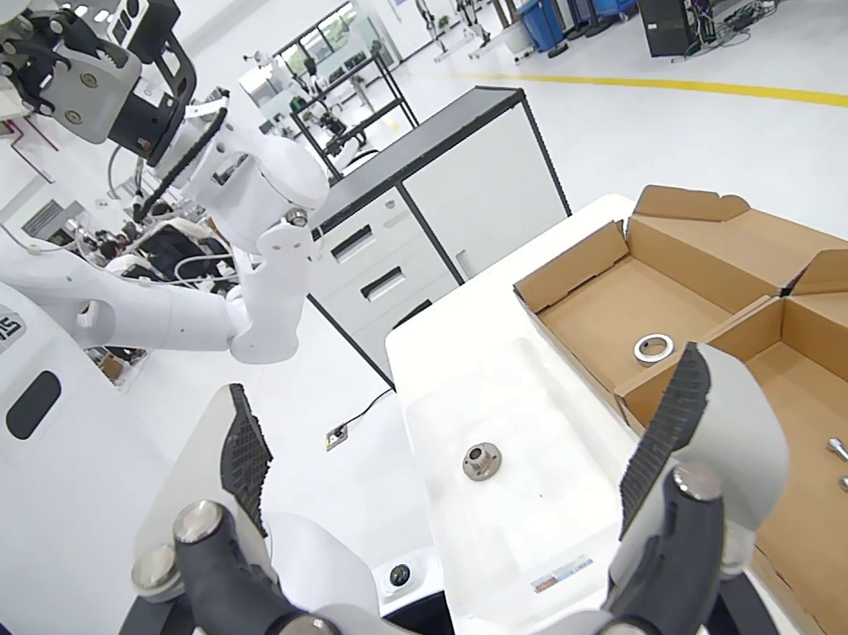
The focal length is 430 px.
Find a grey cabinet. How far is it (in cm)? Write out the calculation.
Position in the image: (448, 200)
Edges: (325, 316), (536, 122)
Span in the image = √((536 - 325)² + (316 - 122)²) = 287 px
Real span ≈ 68.9 cm
Distance from the camera = focal length × real span / span in the image = 430 × 68.9 / 287 = 103.2 cm
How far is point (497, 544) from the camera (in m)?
0.51
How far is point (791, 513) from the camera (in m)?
0.38
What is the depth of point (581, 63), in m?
4.30
